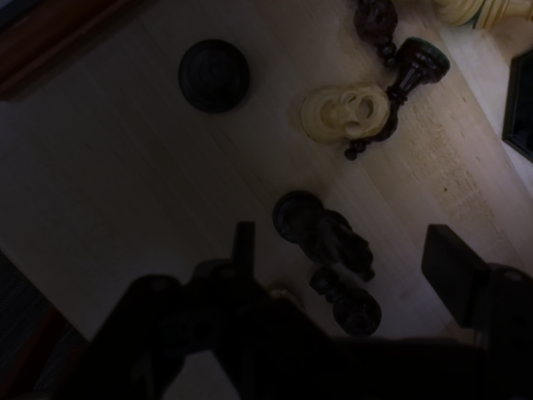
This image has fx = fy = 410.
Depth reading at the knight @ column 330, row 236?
Around 155 mm.

